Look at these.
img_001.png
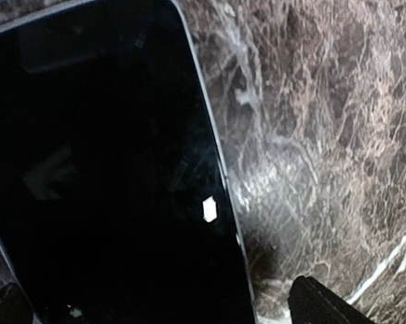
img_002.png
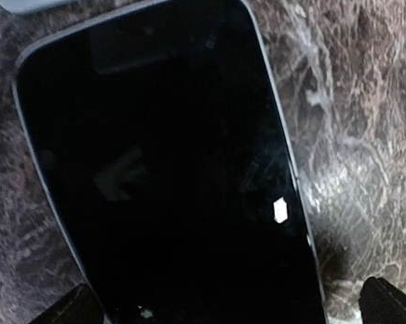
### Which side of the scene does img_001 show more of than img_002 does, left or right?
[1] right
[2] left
[1] right

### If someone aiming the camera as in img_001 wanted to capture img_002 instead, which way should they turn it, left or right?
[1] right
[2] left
[2] left

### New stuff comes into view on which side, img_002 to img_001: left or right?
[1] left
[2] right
[2] right

